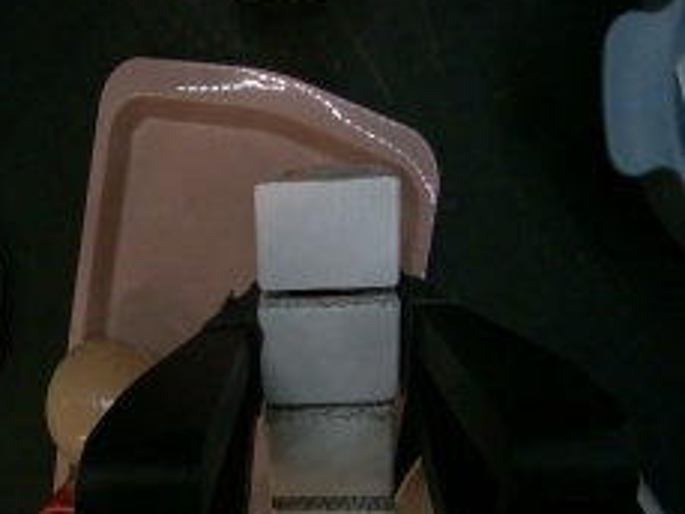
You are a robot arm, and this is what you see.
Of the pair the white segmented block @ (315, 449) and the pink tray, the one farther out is the pink tray.
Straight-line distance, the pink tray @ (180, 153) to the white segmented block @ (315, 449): 13 centimeters.
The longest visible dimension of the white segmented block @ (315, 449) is 3 centimeters.
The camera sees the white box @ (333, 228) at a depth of 11 centimeters.
